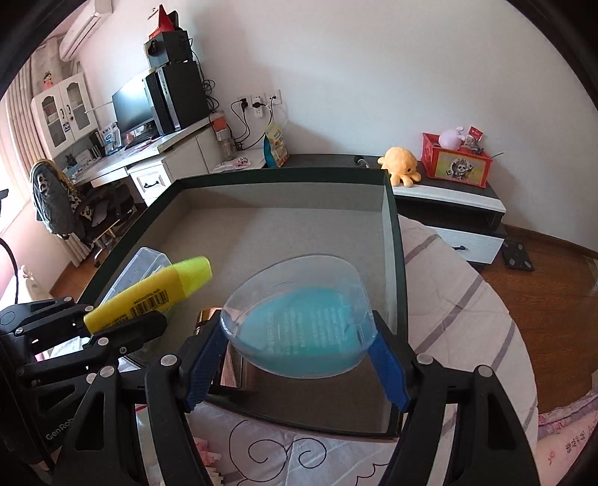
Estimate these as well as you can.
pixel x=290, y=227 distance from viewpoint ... 25.7cm
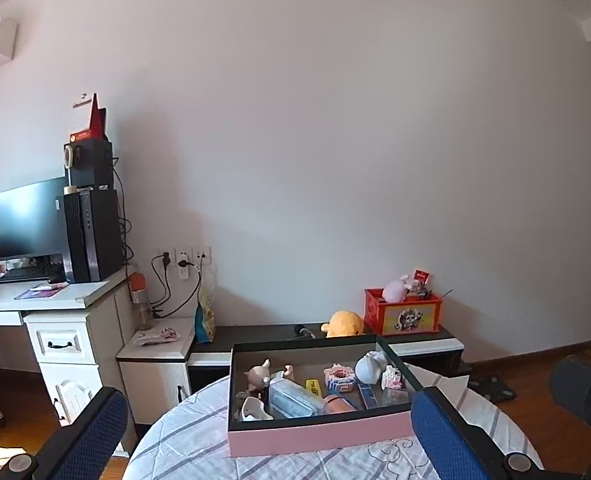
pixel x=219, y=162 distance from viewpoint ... 151.5cm
